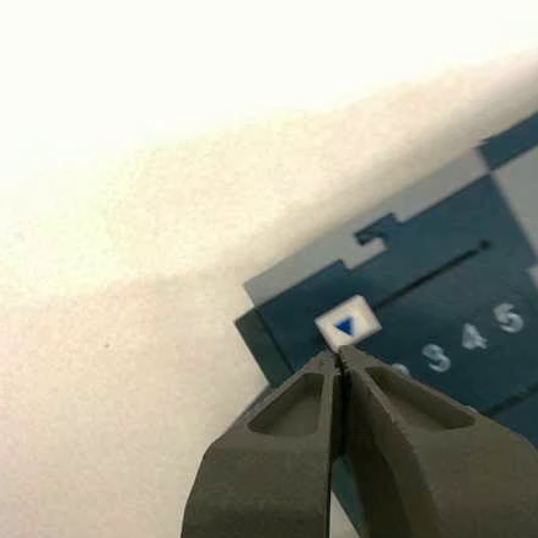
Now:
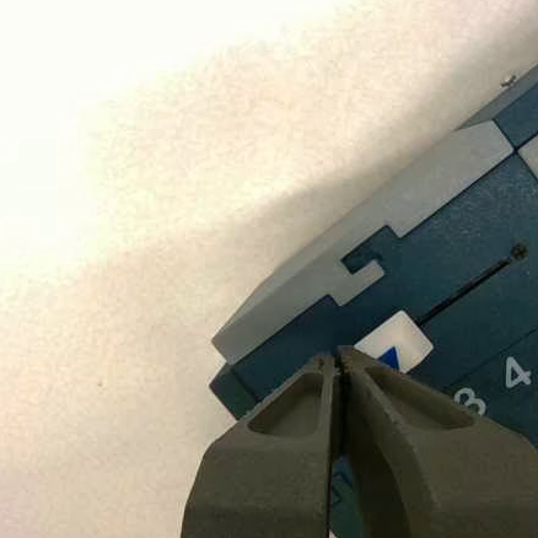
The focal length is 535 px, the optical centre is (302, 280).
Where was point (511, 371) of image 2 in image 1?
[470, 335]
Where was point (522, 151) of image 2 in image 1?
[494, 173]
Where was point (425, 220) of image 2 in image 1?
[421, 212]
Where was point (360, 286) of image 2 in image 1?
[366, 256]
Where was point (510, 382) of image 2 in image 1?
[468, 344]
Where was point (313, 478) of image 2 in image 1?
on the gripper
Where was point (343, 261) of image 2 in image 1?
[355, 235]
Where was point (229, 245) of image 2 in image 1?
[247, 239]
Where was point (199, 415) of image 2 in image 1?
[194, 386]
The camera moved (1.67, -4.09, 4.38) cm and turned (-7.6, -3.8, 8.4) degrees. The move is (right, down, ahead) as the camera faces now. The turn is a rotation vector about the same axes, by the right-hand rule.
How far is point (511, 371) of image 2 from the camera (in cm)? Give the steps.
Match in image 1: (470, 335)
Lens distortion: small
With the camera's turn undone = (470, 335) rotated by (7.6, 3.8, -8.4) degrees = (511, 236)
Disparity in y = 236 - 371 = -135 px
Pixels from centre = 236 - 280 = -44 px
Depth = (focal length × move down - pixels from centre × move ahead) / disparity = (535 × (-4.09) - (-44) × 4.38) / (-135) = (-2188.15 - (-192.72)) / (-135) = -1995.43 / (-135) = 14.8 cm
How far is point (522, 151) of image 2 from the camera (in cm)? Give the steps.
Match in image 1: (494, 173)
Lens distortion: small
With the camera's turn undone = (494, 173) rotated by (7.6, 3.8, -8.4) degrees = (519, 61)
Disparity in y = 61 - 151 = -90 px
Pixels from centre = 61 - 280 = -219 px
Depth = (focal length × move down - pixels from centre × move ahead) / disparity = (535 × (-4.09) - (-219) × 4.38) / (-90) = (-2188.15 - (-959.22)) / (-90) = -1228.93 / (-90) = 13.7 cm
